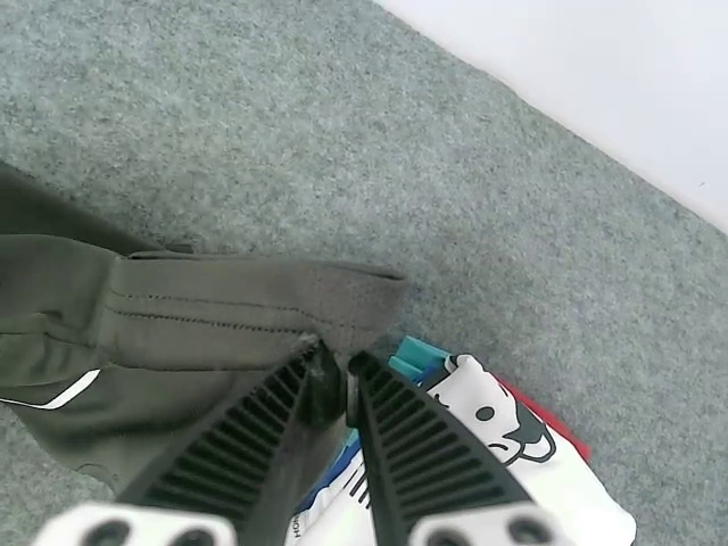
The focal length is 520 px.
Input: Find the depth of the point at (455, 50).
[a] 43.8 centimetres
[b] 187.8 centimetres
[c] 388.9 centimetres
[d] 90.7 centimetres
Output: a
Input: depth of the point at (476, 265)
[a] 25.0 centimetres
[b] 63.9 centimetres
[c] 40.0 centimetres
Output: c
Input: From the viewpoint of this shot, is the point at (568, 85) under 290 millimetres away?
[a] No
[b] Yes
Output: a
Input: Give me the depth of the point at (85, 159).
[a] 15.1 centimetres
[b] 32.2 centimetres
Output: b
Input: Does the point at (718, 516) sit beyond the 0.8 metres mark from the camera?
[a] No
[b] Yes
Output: a
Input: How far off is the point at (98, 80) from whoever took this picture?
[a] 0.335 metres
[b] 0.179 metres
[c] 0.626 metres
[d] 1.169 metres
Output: a
